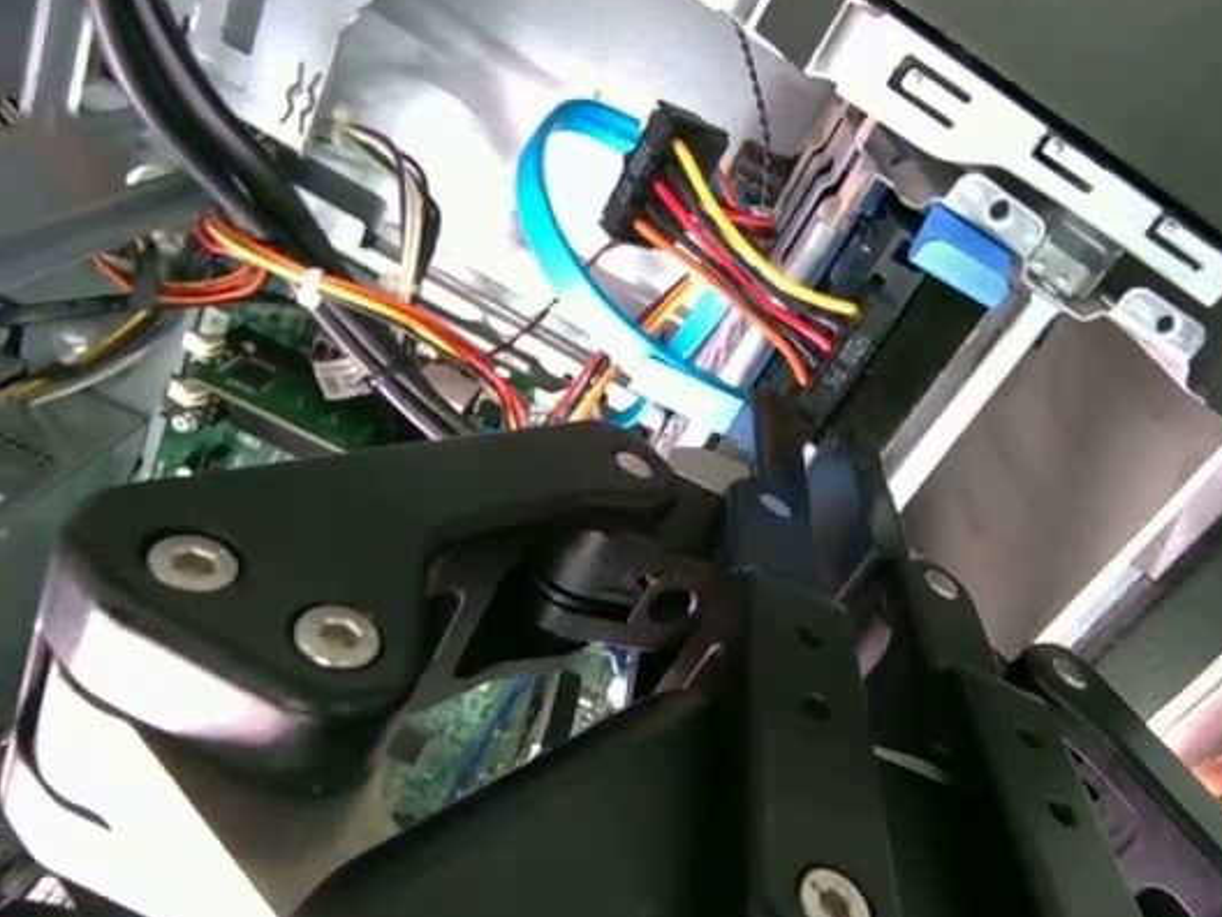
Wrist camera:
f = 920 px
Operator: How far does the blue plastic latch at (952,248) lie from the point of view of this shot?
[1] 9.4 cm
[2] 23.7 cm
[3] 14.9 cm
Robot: 3
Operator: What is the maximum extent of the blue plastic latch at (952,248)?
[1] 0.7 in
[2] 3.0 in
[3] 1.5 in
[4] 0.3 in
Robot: 1
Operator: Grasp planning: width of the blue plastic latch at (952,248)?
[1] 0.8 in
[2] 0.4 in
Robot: 2
